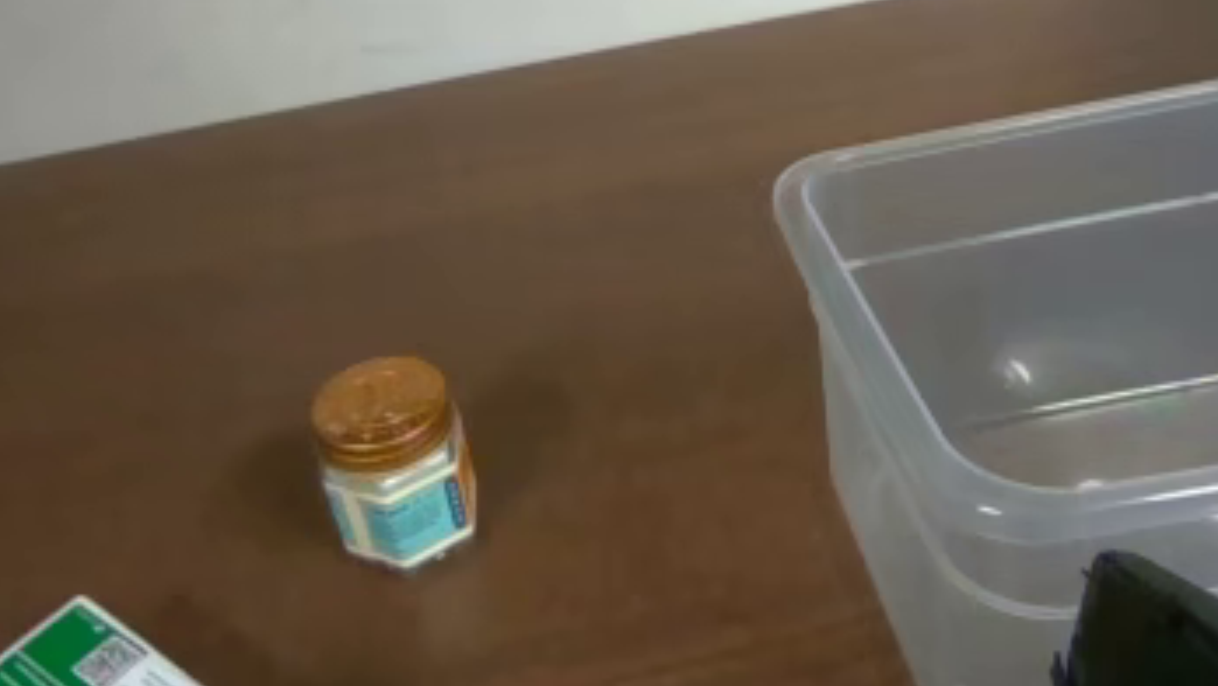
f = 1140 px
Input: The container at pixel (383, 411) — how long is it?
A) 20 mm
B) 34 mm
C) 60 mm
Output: C
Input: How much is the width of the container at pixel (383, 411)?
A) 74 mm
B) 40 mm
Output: B
